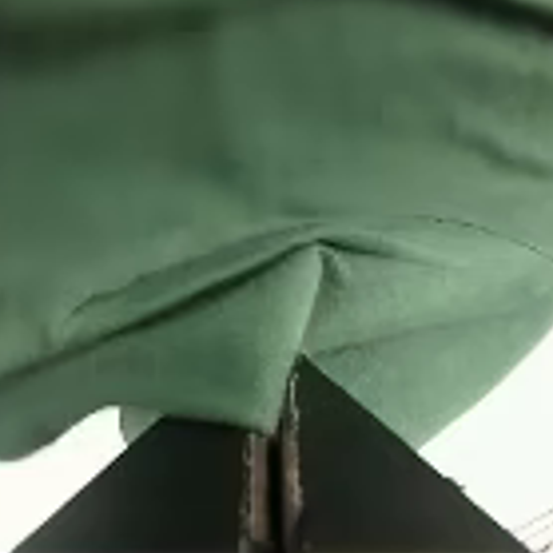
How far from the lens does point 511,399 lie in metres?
0.50

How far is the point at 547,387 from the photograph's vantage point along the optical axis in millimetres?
527

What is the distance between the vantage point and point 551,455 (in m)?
0.57

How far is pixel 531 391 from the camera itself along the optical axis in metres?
0.52
